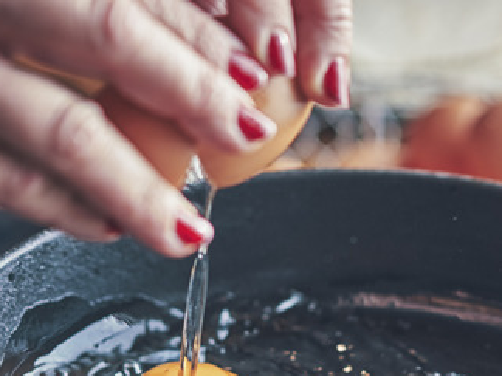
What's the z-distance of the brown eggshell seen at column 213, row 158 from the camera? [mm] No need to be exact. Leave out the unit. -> 423
